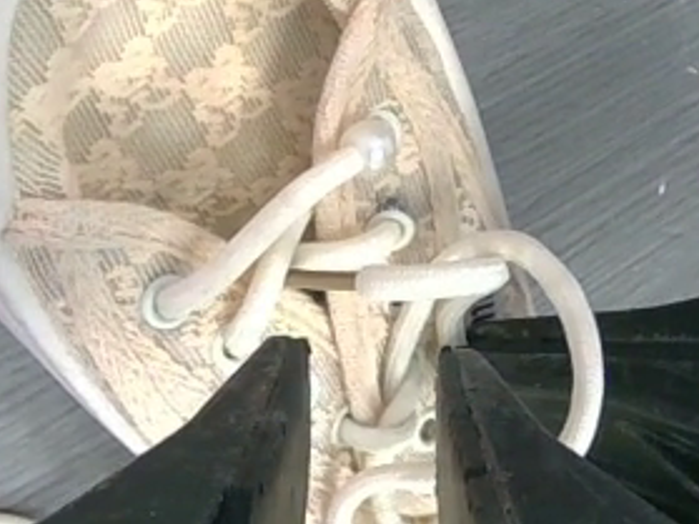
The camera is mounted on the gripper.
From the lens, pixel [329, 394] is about 193 mm away.
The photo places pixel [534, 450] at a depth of 100 mm.
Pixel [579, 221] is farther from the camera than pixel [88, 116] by 115 mm.
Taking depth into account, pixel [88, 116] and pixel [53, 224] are 20 mm apart.
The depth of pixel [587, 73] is 266 mm.
